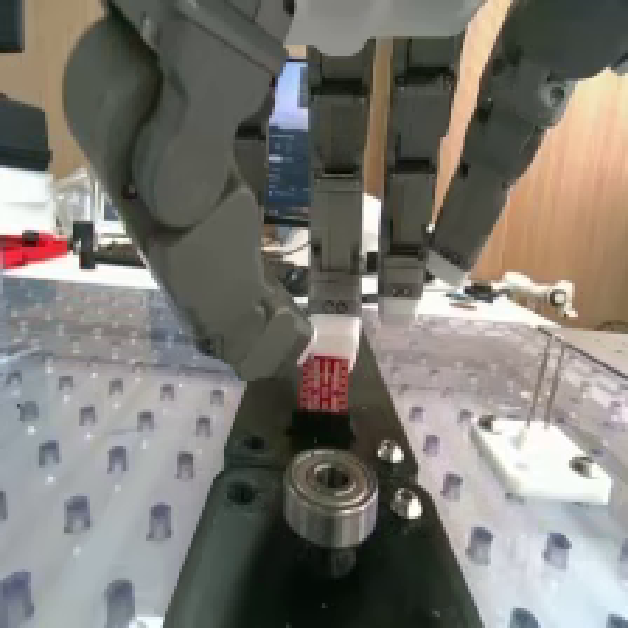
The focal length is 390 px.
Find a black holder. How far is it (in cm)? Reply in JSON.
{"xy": [318, 433], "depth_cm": 14.9}
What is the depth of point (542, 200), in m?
2.604
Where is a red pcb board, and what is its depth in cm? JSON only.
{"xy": [323, 385], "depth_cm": 15.5}
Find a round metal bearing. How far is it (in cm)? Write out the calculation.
Pixel: (332, 497)
Edges: (284, 500), (377, 500)
Size in pixels = 377 - 284 = 93 px
True size ≈ 2.2 cm
Distance = focal length * true size / size in pixels = 390 * 2.2 / 93 = 9.2 cm
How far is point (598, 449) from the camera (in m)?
0.176
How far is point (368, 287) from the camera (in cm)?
85.4
